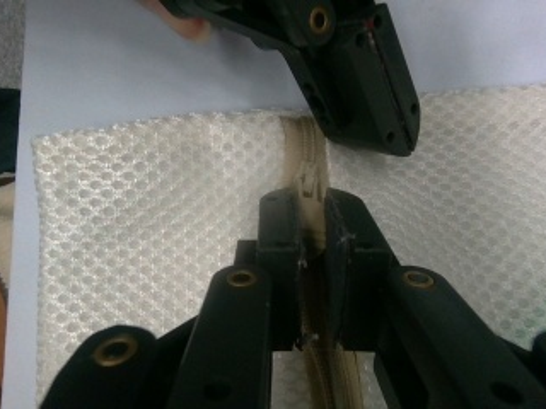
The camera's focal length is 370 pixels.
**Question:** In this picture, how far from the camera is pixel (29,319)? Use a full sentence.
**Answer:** Measured from the camera, pixel (29,319) is 0.114 meters away.

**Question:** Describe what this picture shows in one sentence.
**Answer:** Black robotic gripper fingers are positioned over a beige zipper running between panels of pale mesh fabric, with another black gripper nearby.

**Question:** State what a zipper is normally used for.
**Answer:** Fastening two fabric edges together

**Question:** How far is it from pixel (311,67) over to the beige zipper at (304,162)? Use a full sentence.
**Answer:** The Euclidean distance from pixel (311,67) to the beige zipper at (304,162) measures 0.026 meters.

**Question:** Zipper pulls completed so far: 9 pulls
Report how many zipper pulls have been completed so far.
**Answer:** 9 pulls

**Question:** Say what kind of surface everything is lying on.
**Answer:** Everything is lying on a plain, pale, smooth surface.

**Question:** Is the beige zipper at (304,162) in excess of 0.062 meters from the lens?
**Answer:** Yes.

